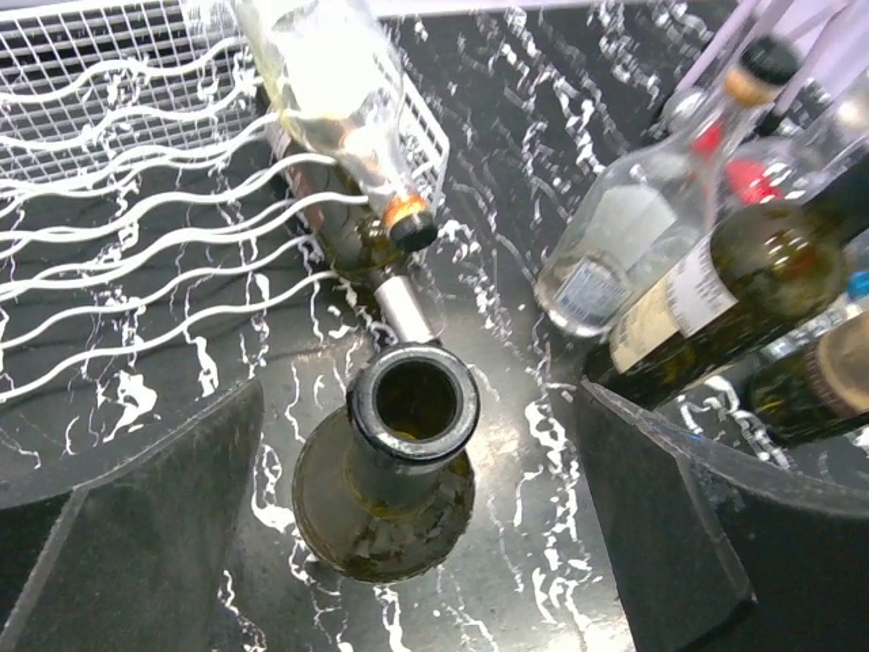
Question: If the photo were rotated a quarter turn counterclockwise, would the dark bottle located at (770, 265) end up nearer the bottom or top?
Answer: top

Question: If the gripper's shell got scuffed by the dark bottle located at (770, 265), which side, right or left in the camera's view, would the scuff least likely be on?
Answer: left

